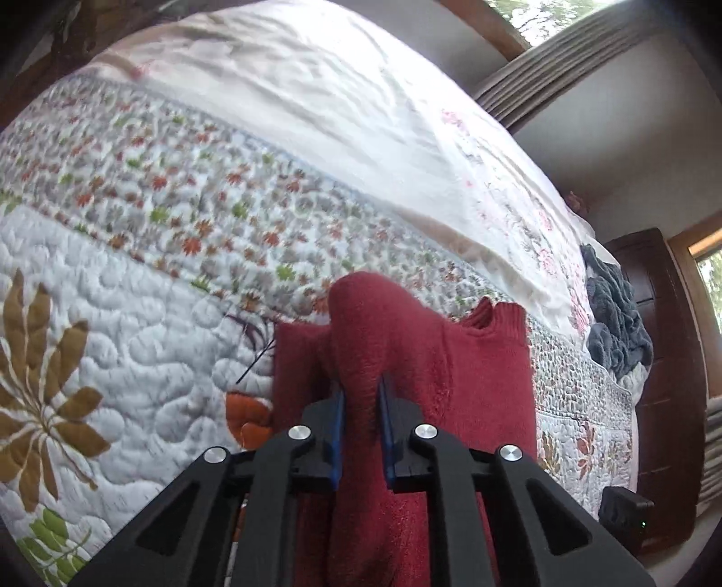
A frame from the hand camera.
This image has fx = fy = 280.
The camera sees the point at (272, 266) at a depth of 17.9 cm.
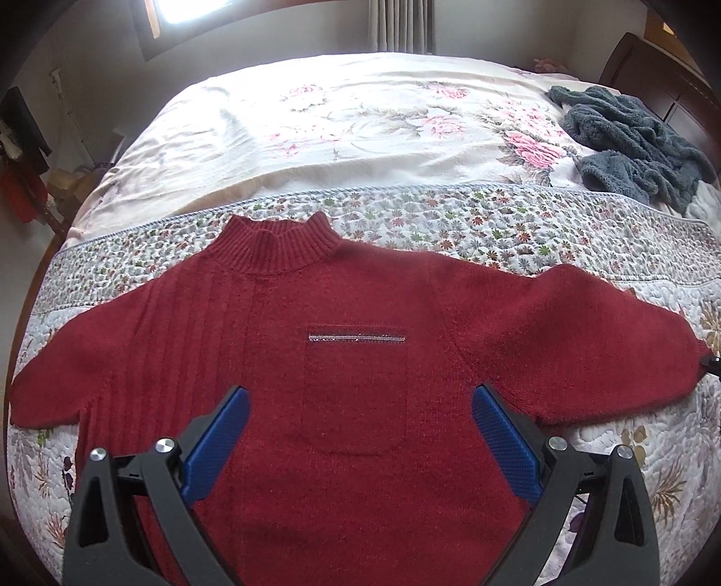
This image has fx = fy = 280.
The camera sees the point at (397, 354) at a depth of 23.1 cm.
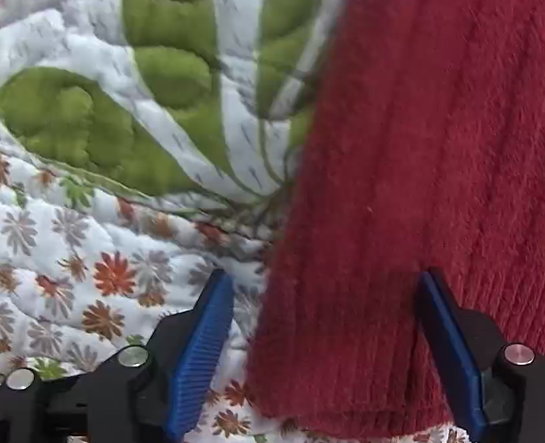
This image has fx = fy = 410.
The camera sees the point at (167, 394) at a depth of 7.4 cm.
